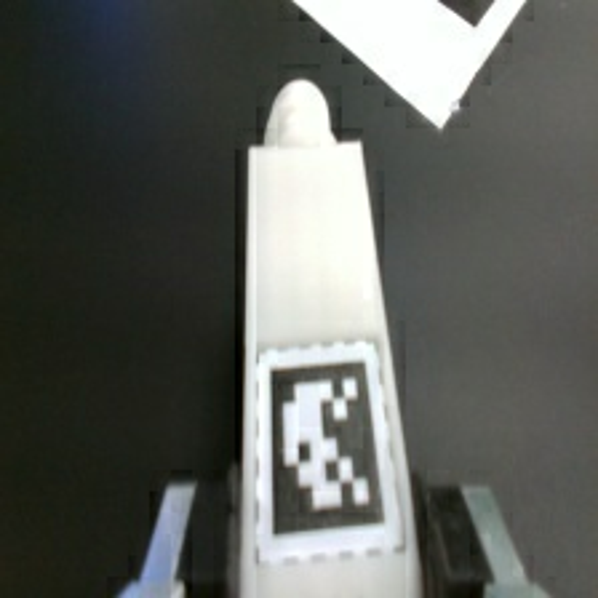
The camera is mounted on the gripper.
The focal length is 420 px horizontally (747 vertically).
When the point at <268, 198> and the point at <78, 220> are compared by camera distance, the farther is the point at <78, 220>.
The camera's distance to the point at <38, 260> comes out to 137 millimeters.
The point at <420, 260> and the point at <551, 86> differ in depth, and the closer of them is the point at <420, 260>.
